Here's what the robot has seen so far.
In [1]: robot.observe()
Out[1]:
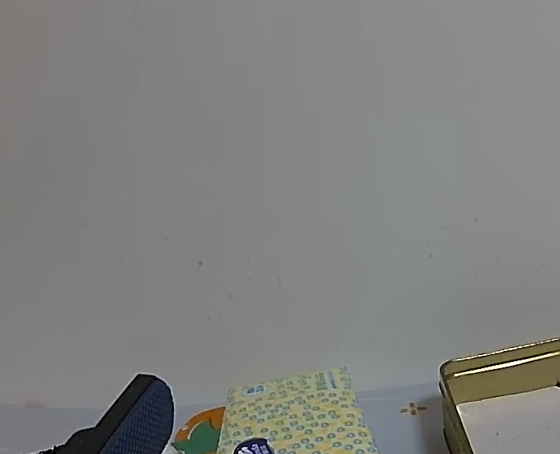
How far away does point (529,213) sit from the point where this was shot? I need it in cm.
36.6 cm
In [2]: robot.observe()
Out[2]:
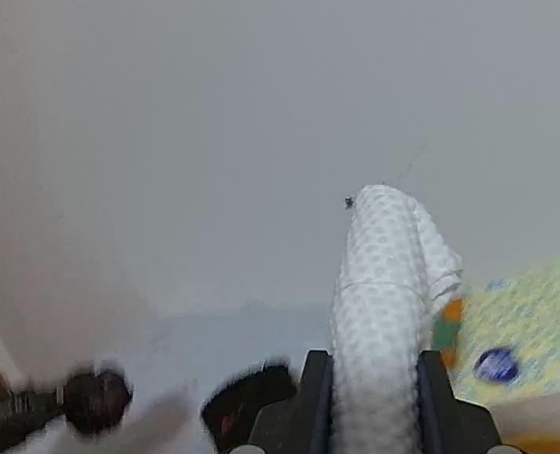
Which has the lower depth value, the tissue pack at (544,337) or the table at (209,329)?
the tissue pack
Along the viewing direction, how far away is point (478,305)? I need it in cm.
25.0 cm
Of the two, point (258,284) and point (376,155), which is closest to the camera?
point (376,155)
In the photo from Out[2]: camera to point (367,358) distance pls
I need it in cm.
11.1 cm
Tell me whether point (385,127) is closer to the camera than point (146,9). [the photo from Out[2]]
yes
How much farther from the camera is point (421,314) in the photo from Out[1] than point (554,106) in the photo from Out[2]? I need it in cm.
10.7 cm
